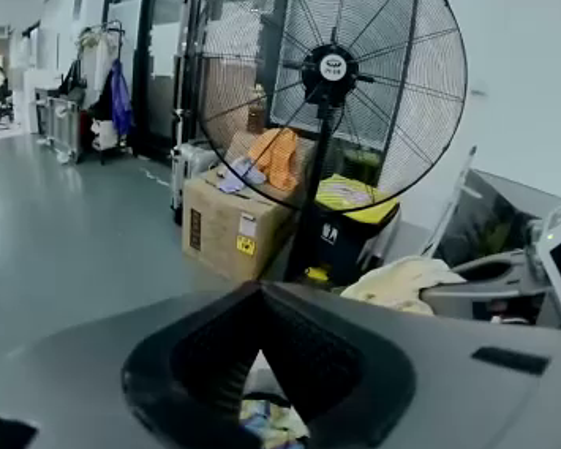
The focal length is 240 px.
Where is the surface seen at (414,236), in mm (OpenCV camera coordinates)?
(677, 81, 1166)

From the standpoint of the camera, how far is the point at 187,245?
132.2 cm

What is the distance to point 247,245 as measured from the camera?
3.679ft

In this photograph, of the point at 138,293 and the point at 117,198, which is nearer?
the point at 138,293

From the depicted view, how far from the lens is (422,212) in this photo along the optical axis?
1.286m

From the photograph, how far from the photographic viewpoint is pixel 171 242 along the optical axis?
141.6 cm

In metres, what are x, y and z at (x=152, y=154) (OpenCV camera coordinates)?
(-1.455, -0.754, 2.385)

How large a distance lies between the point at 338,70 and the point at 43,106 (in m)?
3.970

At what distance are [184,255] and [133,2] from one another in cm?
291.7

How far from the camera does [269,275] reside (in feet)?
4.558

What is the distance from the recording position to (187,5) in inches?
56.67

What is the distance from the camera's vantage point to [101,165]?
81.75 inches

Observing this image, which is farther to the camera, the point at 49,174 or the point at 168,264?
the point at 49,174

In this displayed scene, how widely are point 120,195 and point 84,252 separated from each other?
0.714 meters

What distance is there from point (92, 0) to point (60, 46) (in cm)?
110.0

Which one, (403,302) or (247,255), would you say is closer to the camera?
(403,302)

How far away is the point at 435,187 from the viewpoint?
3.940 ft
